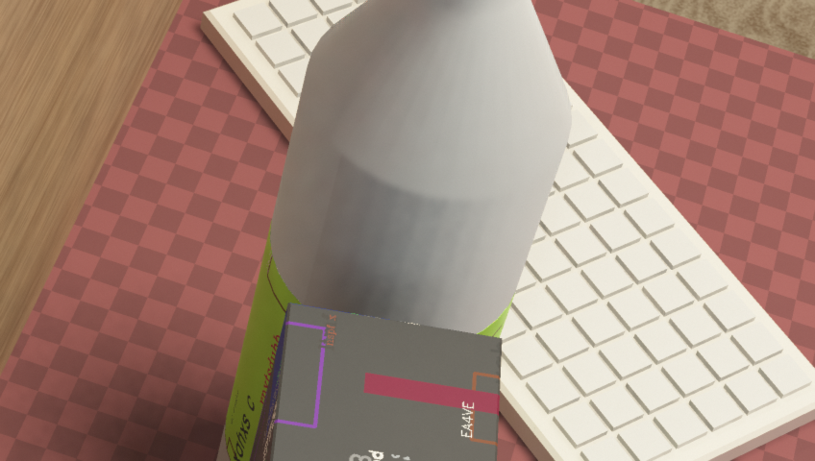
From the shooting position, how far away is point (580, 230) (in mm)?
1105

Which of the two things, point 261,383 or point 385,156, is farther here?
point 261,383

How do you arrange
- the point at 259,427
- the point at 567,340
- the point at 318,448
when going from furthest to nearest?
the point at 567,340 → the point at 259,427 → the point at 318,448

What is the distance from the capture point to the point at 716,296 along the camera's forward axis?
1.10 metres

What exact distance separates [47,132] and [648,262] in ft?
0.93

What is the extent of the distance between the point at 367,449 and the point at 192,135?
0.36 meters

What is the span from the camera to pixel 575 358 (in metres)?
1.06

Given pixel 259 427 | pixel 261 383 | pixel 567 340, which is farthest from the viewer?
pixel 567 340

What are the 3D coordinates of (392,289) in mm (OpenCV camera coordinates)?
(-5, 19, 844)

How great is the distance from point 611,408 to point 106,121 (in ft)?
0.79

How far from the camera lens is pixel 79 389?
1023mm

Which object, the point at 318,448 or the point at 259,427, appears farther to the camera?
the point at 259,427

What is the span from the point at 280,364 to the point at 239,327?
0.25 m

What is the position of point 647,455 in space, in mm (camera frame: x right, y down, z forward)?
(96, 90, 1033)

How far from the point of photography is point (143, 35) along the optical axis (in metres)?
1.10

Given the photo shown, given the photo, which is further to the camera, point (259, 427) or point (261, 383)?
point (261, 383)

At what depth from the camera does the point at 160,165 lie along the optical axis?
3.631ft

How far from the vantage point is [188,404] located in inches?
40.46

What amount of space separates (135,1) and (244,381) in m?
0.19

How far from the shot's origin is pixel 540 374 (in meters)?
1.05

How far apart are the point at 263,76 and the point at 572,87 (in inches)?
5.83

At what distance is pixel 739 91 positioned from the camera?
120.4 centimetres

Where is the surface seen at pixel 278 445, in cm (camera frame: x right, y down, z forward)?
(-3.9, 6.5, 78.1)
